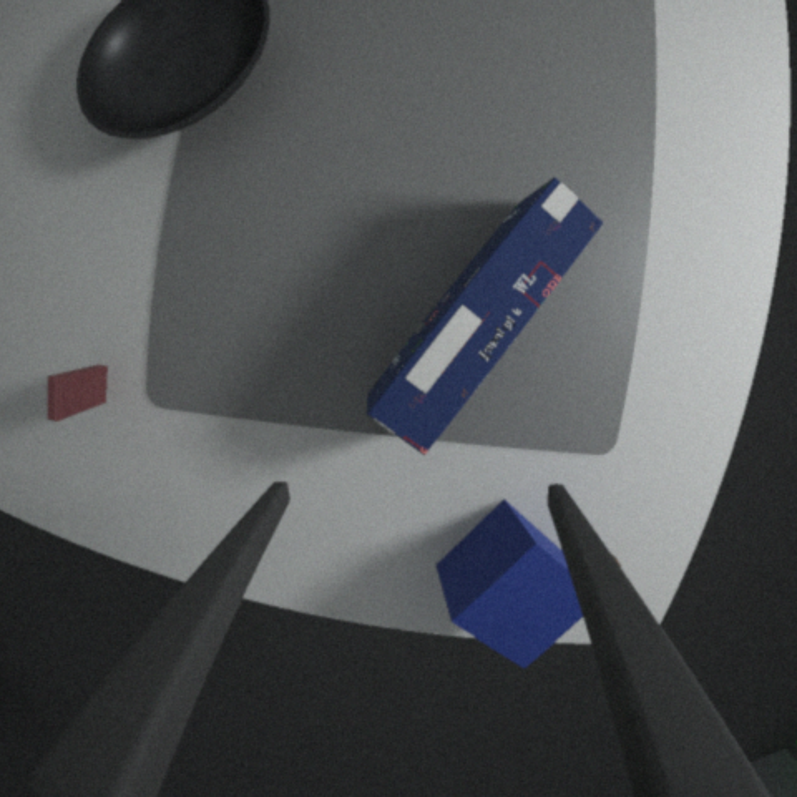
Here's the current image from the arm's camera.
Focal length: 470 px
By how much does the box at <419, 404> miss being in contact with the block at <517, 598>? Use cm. 6.9
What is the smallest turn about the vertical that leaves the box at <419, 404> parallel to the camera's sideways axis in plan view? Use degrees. 53
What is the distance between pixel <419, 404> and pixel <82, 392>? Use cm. 17.9
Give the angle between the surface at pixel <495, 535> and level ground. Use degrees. 90
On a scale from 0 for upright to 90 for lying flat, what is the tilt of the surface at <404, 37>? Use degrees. 90
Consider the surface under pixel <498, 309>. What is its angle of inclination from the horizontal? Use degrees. 0
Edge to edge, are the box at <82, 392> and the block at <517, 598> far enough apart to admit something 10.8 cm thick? yes
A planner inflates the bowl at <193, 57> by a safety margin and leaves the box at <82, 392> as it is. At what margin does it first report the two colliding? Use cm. 12.1
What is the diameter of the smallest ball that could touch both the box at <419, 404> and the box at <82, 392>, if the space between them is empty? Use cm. 15.4
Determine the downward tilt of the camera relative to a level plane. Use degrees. 80
